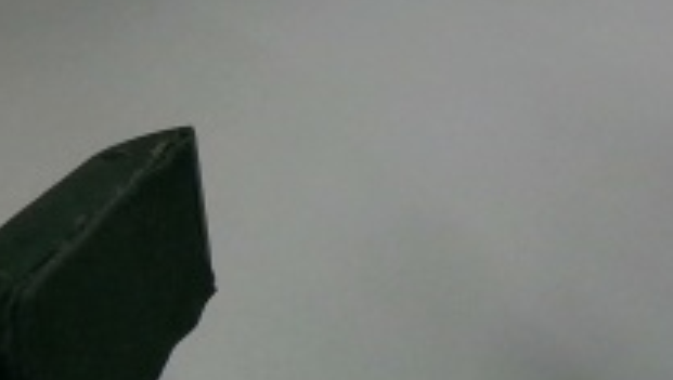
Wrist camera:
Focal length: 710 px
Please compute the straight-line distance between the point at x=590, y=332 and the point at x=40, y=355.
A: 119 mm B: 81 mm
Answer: A
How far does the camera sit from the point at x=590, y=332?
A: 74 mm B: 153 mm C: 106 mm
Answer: B
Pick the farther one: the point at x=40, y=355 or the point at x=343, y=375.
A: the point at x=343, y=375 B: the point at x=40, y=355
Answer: A
